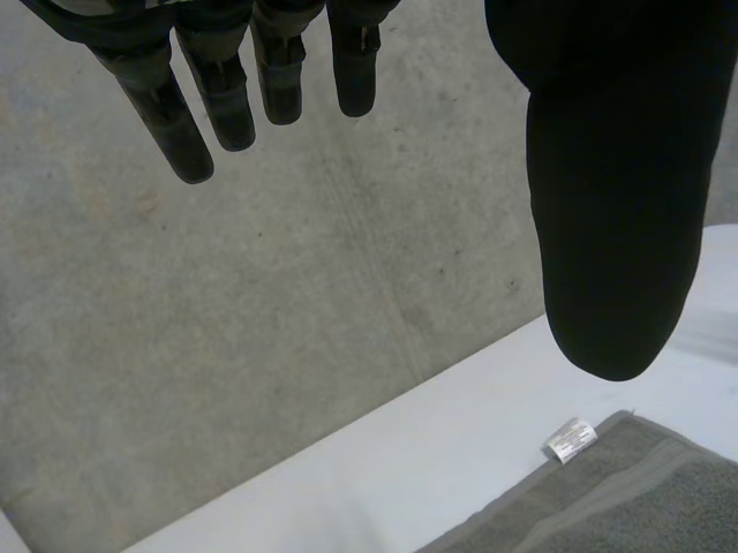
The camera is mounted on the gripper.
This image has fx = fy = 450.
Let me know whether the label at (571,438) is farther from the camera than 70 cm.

Nope.

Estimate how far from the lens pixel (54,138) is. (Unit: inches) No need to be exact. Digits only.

21

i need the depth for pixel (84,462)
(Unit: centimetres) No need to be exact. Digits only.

59

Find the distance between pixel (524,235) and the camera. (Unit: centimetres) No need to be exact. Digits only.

77

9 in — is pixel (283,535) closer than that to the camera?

Nope.

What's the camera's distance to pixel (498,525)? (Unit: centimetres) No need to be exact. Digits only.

40

